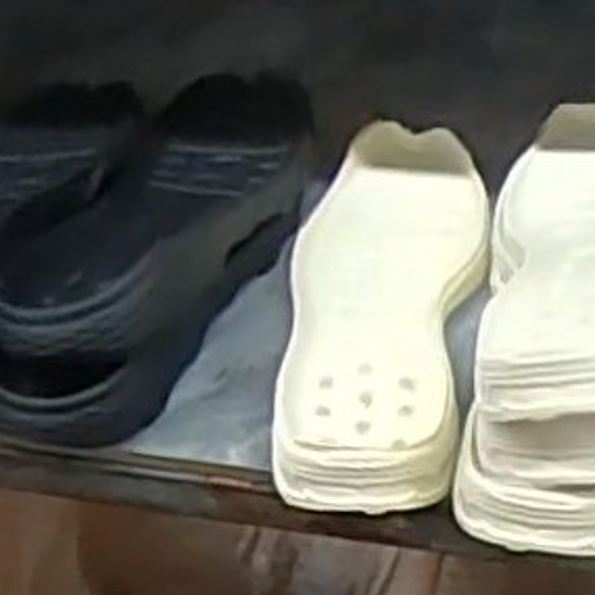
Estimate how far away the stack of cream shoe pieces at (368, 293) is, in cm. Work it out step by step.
Endpoints: (407, 127), (343, 513)
Actual span ~ 20.2 cm
Apparent span = sqrt((407 - 343)**2 + (513 - 127)**2) = 391 px
Focal length ~ 1330 px
Depth = focal length * actual span / apparent span = 1330 * 20.2 / 391 = 68.7 cm
